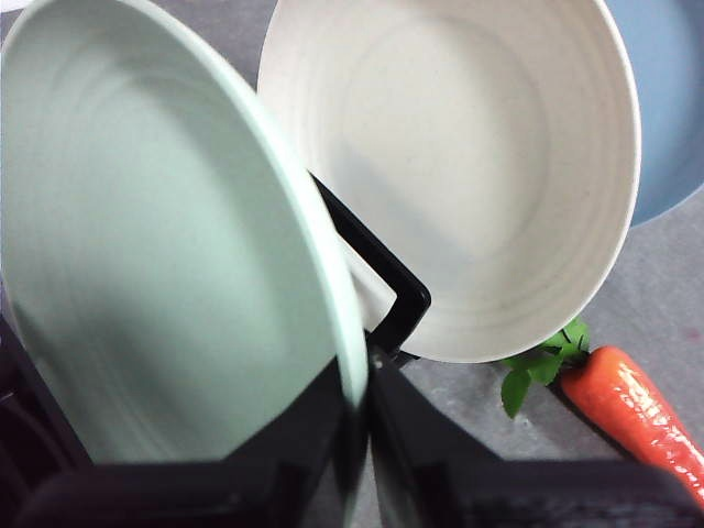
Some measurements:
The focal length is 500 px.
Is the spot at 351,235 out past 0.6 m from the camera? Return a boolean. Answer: False
